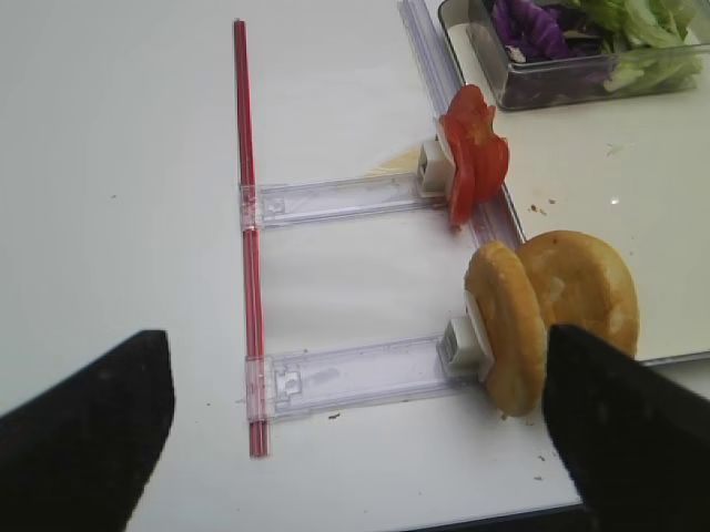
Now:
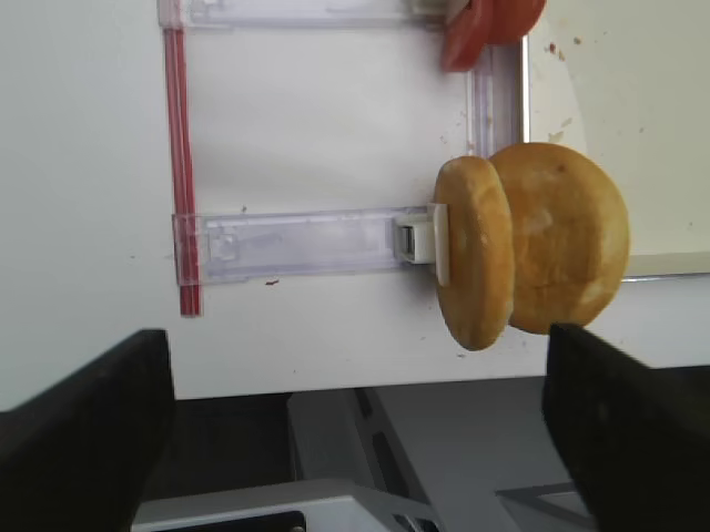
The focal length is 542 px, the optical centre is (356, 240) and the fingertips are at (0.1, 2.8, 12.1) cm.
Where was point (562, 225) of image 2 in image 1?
[572, 281]
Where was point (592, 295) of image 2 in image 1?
[618, 323]
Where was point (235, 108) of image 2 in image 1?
[297, 276]
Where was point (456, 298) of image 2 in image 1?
[501, 367]
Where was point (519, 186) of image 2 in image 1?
[531, 271]
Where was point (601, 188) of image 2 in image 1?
[589, 240]
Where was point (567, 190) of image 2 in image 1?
[564, 252]
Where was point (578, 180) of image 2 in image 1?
[569, 241]
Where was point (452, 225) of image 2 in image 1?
[482, 309]
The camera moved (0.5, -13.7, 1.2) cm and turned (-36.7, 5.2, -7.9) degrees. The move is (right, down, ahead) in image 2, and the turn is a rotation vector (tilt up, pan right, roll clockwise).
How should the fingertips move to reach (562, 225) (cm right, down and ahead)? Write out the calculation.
Match in image 1: (572, 281)
Lens distortion: small
Without the rotation = (572, 281) rotated by (36.7, -5.2, 7.9) degrees = (562, -64)
Parallax in y = -64 - 225 = -289 px
Pixels from centre = -64 - 240 = -304 px
Depth = (focal length × move down - pixels from centre × move ahead) / parallax = (542 × (-13.7) - (-304) × 1.2) / (-289) = (-7425.4 - (-364.8)) / (-289) = -7060.6 / (-289) = 24.4 cm
Right of the camera = (x - centre x) × depth / focal length = (562 - 356) × 24.4 / 542 = 9.3 cm
Down from the camera = (y - centre y) × depth / focal length = (225 - 240) × 24.4 / 542 = -0.7 cm
Offset = (right, down, depth) - fingertips = (9.3, -0.7, 24.4) - (0.1, 2.8, 12.1) = (9.2, -3.5, 12.3) cm
Is that point where the fingertips would close? no
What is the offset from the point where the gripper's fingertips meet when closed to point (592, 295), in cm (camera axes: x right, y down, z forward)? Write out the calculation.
Match in image 1: (618, 323)
Lens distortion: small
Without the rotation = (618, 323) rotated by (36.7, -5.2, 7.9) degrees = (591, -6)
Parallax in y = -6 - 295 = -301 px
Pixels from centre = -6 - 240 = -246 px
Depth = (focal length × move down - pixels from centre × move ahead) / parallax = (542 × (-13.7) - (-246) × 1.2) / (-301) = (-7425.4 - (-295.2)) / (-301) = -7130.2 / (-301) = 23.7 cm
Right of the camera = (x - centre x) × depth / focal length = (592 - 356) × 23.7 / 542 = 10.3 cm
Down from the camera = (y - centre y) × depth / focal length = (295 - 240) × 23.7 / 542 = 2.4 cm
Offset = (right, down, depth) - fingertips = (10.3, 2.4, 23.7) - (0.1, 2.8, 12.1) = (10.2, -0.4, 11.6) cm
Is that point where the fingertips would close? no
